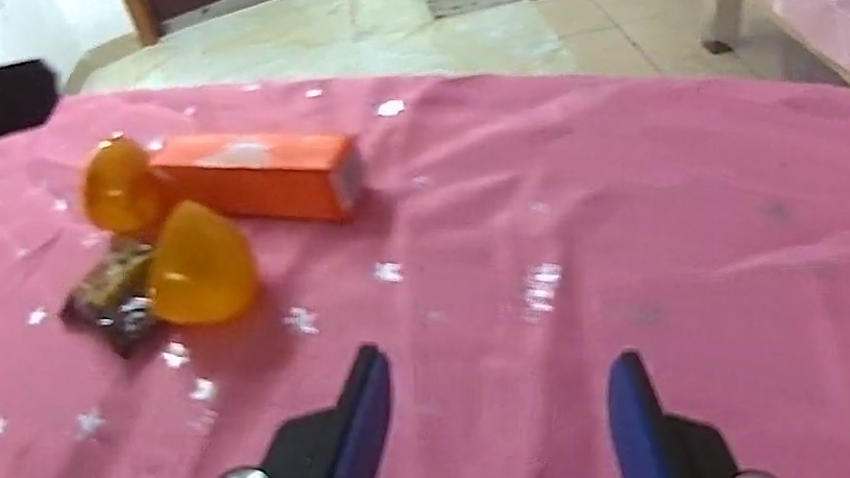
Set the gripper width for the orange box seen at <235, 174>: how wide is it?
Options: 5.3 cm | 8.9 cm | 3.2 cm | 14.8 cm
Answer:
3.2 cm
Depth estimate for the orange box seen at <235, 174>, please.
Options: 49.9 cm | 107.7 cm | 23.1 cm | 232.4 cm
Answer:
23.1 cm
